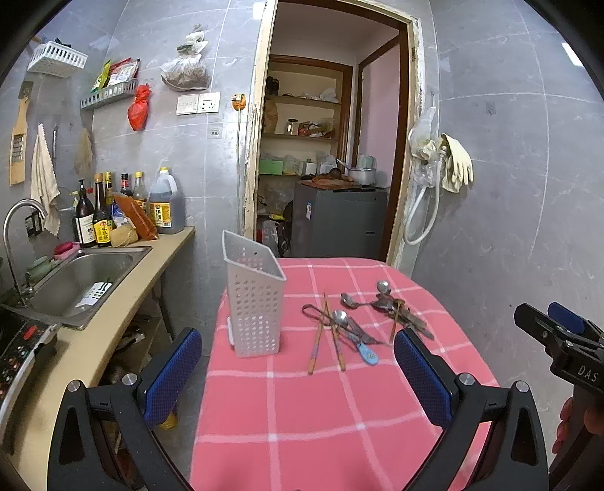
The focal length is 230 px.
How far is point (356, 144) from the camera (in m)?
1.84
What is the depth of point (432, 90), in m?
0.73
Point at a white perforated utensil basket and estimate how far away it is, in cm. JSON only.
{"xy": [256, 278], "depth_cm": 27.5}
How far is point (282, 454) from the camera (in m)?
0.18
